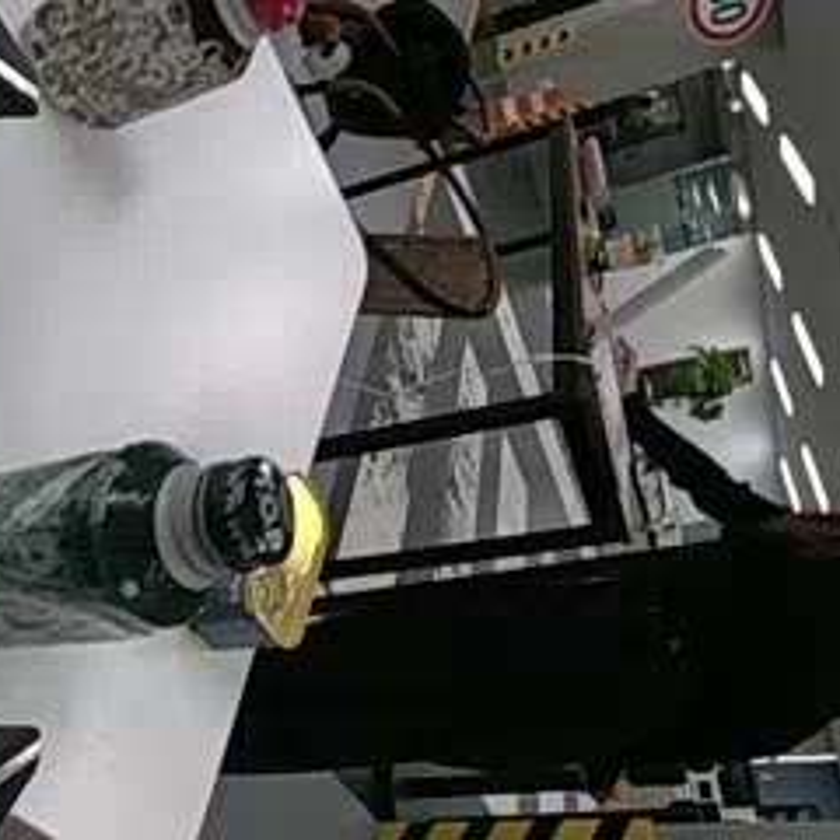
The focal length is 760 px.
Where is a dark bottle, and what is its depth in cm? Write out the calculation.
Pixel: (78, 551)
Endpoints: (83, 456), (122, 637)
Apparent size = sqrt((122 - 83)^2 + (637 - 456)^2) = 185 px
Real size ≈ 6.3 cm
Depth = focal length * real size / apparent size = 760 * 6.3 / 185 = 25.9 cm
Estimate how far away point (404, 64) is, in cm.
172.1
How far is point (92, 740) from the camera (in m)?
0.33
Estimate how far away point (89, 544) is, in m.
0.24
